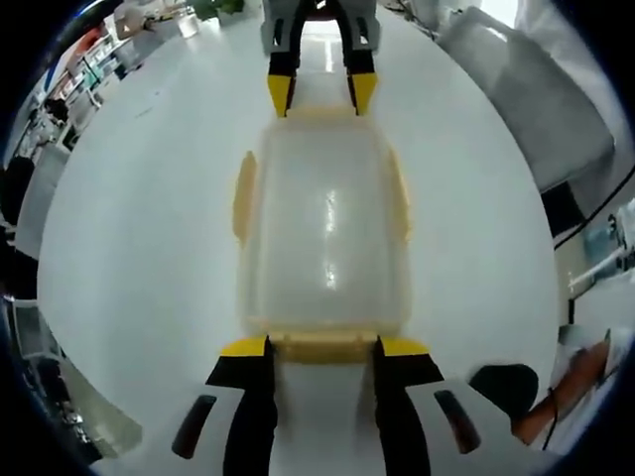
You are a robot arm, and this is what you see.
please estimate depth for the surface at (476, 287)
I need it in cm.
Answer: 13.0 centimeters.
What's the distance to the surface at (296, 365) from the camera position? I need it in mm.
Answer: 119 millimeters.
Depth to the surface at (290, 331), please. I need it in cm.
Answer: 12.5 centimeters.
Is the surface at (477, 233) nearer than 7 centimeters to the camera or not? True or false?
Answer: False.
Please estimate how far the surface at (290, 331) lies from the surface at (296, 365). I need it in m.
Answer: 0.024 meters.
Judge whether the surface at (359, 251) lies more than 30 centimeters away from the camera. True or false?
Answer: False.
